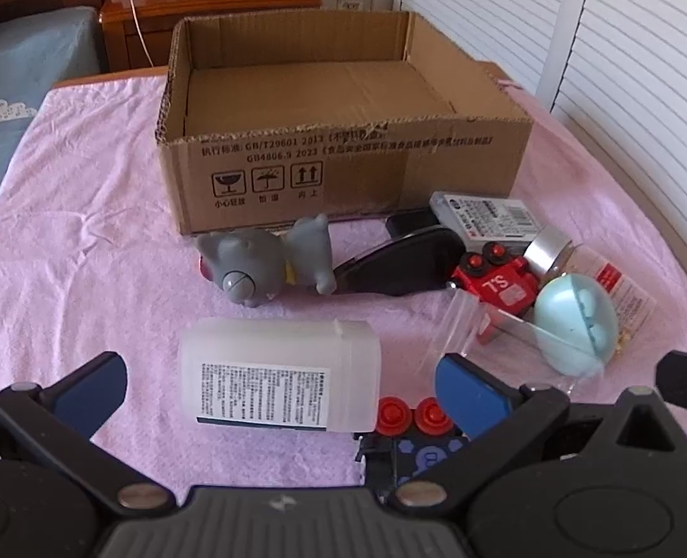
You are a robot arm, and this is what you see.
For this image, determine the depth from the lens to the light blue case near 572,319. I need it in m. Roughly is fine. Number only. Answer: 0.24
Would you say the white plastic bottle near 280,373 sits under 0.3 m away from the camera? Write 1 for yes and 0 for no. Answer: 1
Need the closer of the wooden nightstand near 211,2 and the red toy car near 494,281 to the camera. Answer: red toy car
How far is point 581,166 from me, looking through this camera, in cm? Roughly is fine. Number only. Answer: 40
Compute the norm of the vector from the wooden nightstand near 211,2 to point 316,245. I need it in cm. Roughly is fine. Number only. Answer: 82
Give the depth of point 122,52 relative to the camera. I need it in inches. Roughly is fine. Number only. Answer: 33
